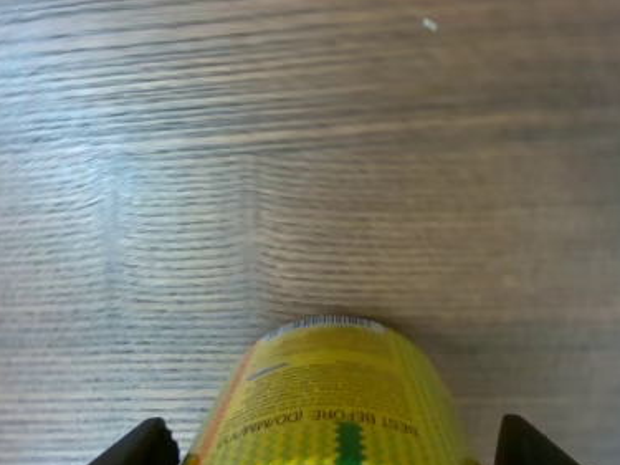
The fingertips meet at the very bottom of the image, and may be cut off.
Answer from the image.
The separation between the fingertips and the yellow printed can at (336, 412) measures 1.8 centimetres.
